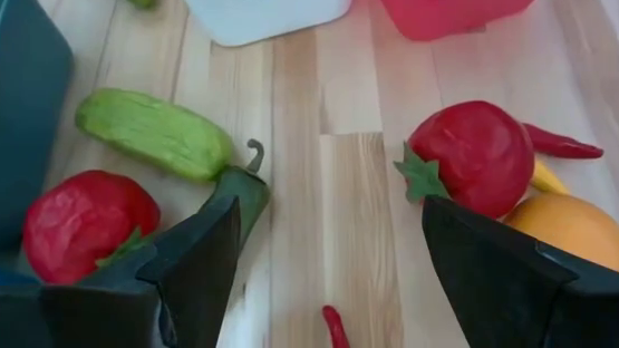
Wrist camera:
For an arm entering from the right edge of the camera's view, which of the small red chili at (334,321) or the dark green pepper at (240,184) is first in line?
the small red chili
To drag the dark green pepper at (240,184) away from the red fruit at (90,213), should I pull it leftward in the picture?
no
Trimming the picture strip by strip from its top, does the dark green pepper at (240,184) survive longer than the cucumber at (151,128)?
yes
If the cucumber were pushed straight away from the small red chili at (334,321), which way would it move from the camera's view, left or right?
left
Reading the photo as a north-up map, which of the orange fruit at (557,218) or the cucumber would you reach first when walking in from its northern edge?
the cucumber
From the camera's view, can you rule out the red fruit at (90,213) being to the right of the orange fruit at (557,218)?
yes
